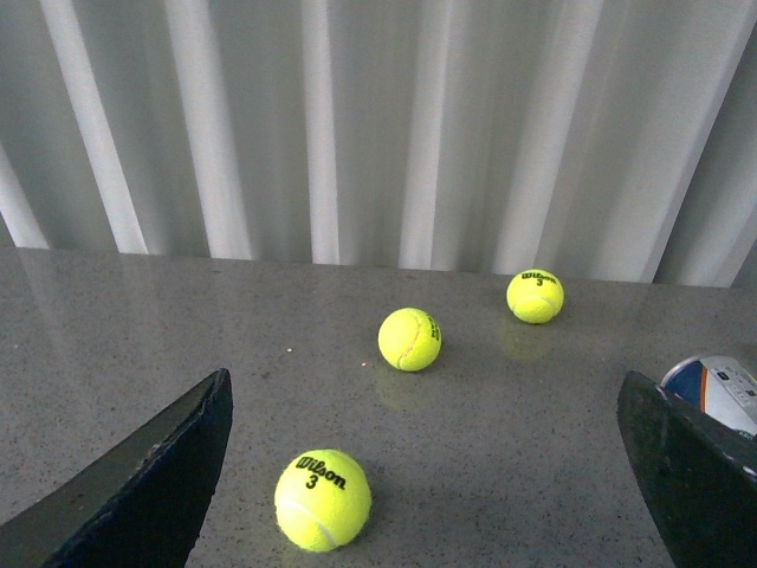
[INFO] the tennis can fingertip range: 30.5 centimeters
